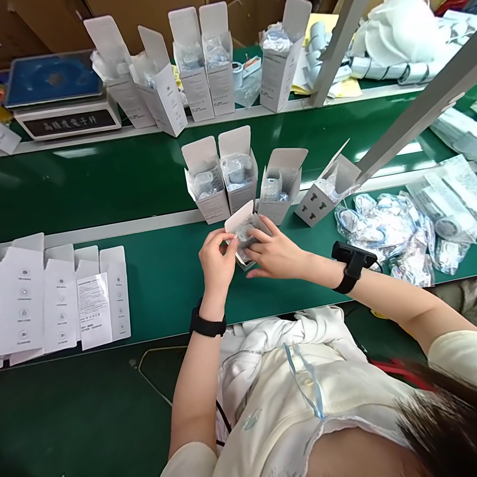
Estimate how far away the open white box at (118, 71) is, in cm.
58.0
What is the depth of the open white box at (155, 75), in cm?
56.9
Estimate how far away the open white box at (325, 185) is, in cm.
51.0
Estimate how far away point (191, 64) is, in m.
0.55
